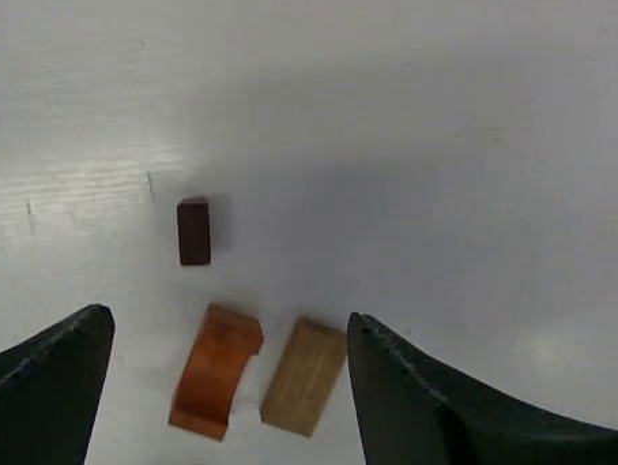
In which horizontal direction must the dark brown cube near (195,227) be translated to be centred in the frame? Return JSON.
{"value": "right"}
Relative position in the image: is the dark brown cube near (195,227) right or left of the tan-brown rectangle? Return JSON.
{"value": "left"}
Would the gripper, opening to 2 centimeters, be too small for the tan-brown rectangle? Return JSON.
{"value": true}
